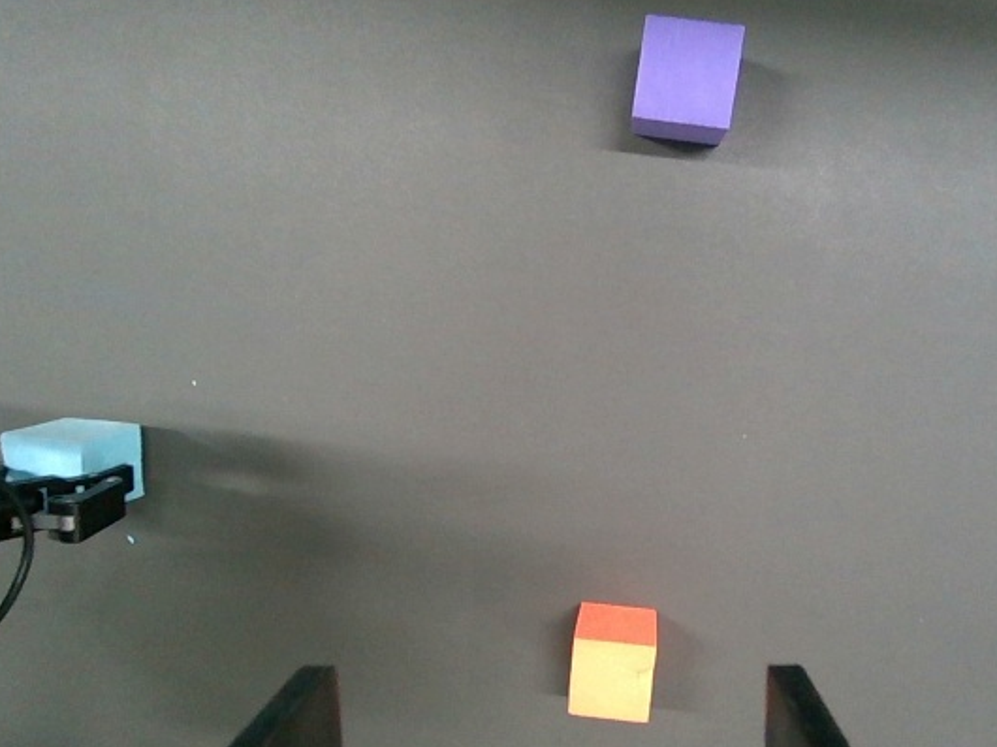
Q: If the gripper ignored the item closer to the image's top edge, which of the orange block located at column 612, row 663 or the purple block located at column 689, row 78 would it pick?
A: The orange block
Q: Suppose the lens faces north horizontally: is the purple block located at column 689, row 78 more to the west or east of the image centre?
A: East
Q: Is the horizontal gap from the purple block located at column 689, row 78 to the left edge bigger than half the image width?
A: Yes
